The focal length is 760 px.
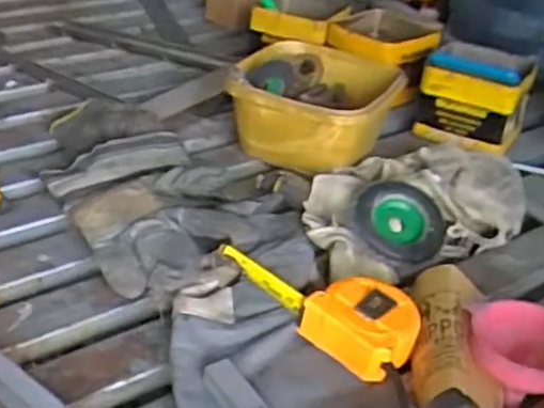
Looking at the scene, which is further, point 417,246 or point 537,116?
point 537,116

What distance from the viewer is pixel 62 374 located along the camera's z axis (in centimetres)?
55.6

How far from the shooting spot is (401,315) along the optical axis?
58.0cm

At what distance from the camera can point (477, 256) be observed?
28.18 inches

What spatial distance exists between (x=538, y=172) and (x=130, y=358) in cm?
51.5

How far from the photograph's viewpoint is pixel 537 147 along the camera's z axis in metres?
0.92

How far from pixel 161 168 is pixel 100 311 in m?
0.18

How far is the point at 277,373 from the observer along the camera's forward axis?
567mm

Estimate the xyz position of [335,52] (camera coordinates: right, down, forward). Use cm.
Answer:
(7.2, -17.3, 87.0)

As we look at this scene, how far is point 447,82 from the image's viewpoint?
2.769 feet

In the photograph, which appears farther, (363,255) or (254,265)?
(363,255)

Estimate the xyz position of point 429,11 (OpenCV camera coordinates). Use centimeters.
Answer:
(24.3, -29.8, 117.7)

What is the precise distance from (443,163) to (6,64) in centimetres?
59.0

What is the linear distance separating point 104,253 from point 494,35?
0.64 metres

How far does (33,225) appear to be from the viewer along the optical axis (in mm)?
703

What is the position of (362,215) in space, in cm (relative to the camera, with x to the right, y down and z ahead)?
(8.5, 1.1, 71.0)

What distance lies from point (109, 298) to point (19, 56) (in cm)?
51.4

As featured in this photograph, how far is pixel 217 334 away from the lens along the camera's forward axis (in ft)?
1.92

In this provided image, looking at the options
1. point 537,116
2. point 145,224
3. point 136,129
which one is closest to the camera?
point 145,224

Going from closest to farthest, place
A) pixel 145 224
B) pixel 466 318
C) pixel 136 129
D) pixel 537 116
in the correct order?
1. pixel 466 318
2. pixel 145 224
3. pixel 136 129
4. pixel 537 116

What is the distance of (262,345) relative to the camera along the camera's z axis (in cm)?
58.3

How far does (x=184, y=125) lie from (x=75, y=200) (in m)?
0.23

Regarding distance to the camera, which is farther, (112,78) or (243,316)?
(112,78)
